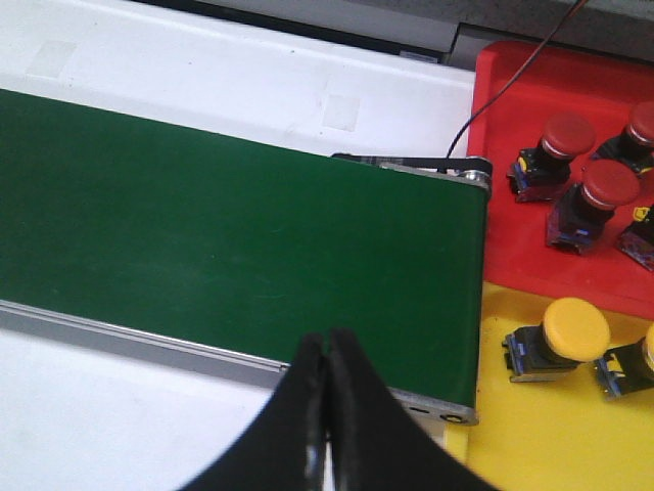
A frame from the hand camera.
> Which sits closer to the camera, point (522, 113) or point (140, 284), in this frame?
Point (140, 284)
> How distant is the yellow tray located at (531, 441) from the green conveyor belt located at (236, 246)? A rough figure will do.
23 cm
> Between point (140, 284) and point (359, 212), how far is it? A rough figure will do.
14 cm
